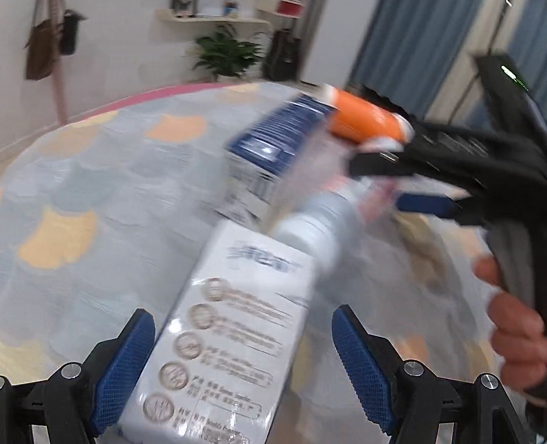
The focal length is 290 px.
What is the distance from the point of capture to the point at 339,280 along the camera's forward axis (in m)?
0.195

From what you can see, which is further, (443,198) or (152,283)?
(443,198)

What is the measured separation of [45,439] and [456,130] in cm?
26.3

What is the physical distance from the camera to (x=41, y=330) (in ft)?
0.365

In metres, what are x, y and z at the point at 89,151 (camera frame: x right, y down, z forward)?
(-0.153, -0.062, 0.202)

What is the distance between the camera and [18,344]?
10.1 centimetres

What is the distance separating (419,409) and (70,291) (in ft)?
0.564

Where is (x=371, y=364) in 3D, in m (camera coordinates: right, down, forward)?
(0.031, 0.043, 0.077)

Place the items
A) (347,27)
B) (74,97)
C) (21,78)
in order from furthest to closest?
(347,27) > (74,97) > (21,78)

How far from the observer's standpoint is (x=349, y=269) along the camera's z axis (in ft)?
0.668

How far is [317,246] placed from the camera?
147 mm

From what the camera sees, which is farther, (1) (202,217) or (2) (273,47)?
(2) (273,47)

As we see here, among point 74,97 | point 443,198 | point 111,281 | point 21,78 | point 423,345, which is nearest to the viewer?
point 111,281

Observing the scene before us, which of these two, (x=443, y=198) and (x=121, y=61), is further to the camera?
(x=121, y=61)

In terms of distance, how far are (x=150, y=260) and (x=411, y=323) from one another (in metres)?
0.187

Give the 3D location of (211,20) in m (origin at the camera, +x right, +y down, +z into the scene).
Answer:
(-0.353, -1.301, 1.489)

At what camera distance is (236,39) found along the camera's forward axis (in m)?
1.889

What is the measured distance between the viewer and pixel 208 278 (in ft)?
0.370

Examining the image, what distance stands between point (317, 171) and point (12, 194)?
0.873ft

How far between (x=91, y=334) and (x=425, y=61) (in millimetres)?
3077

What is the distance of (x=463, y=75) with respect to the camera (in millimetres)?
2026

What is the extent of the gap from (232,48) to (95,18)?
91.9 centimetres

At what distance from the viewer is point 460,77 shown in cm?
206.2
